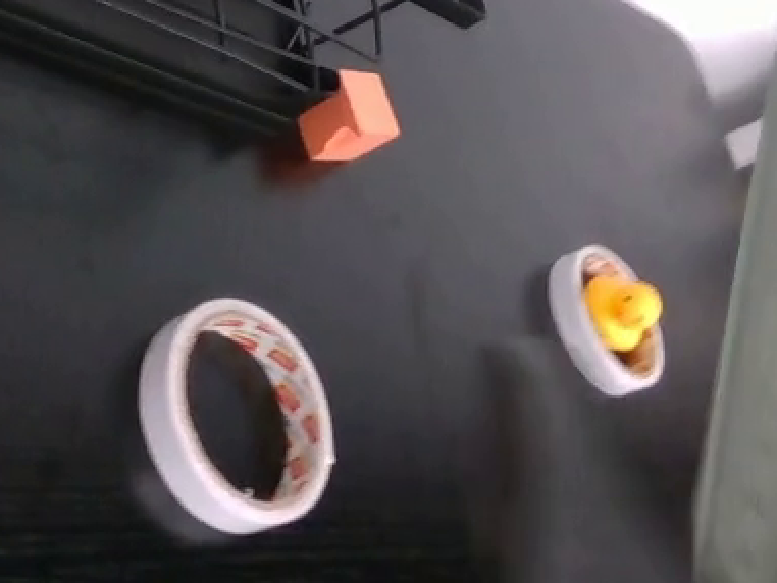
Suppose someone pokes the tape roll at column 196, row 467 so it slides right in the picture; does it go toward the centre or away from the centre of the frame?
=> Toward the centre
The tape roll would end up on which side, left or right, if the picture were turned through 360°?
=> Left
